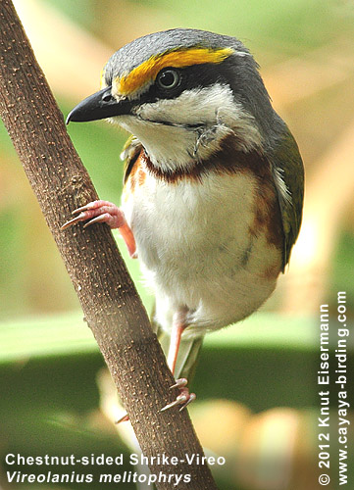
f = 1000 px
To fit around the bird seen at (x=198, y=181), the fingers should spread 6 centimetres.
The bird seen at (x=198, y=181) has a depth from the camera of 24 centimetres.
